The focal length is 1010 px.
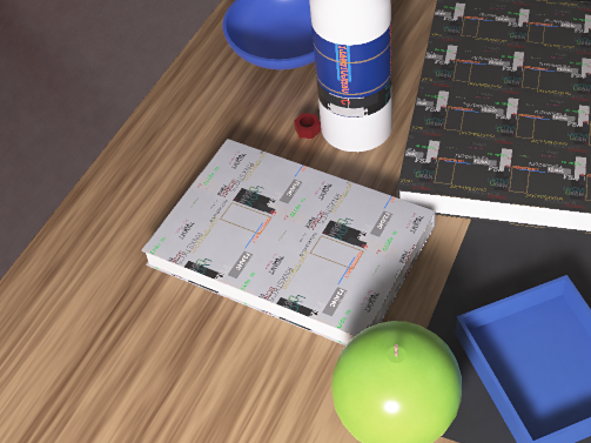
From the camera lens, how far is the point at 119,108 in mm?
1911

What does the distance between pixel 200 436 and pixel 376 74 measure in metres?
0.297

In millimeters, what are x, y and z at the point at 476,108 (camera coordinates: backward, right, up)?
(-811, 147, 91)

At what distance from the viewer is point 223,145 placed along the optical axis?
0.817 meters

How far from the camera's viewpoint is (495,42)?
859 mm

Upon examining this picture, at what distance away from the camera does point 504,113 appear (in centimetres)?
80.5

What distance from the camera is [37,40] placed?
6.736 ft

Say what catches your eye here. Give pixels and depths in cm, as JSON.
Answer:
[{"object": "bottle", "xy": [351, 22], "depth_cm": 72.1}, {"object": "bowl", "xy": [272, 26], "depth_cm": 92.7}]

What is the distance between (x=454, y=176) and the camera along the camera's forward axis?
30.22 inches

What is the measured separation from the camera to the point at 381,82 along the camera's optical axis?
77.7 centimetres

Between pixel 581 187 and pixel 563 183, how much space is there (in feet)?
0.044

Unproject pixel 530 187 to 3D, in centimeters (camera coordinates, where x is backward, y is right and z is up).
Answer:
(-75.5, 17.8, 2.6)

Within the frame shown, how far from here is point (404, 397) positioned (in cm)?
60.2
